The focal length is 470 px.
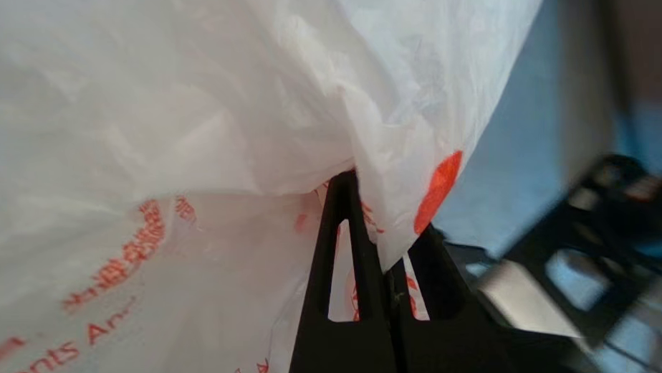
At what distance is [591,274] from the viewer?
1.631 ft

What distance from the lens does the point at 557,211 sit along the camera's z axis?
0.51m

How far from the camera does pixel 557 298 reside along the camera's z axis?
19.08 inches

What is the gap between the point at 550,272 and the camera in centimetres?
49.0

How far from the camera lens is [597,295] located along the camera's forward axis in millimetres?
492

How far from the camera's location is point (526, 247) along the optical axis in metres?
0.49

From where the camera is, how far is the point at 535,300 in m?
0.48
